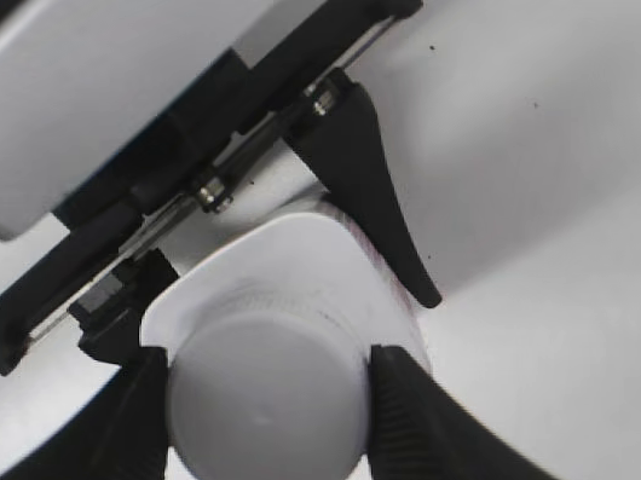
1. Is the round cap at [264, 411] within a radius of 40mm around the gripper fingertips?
Yes.
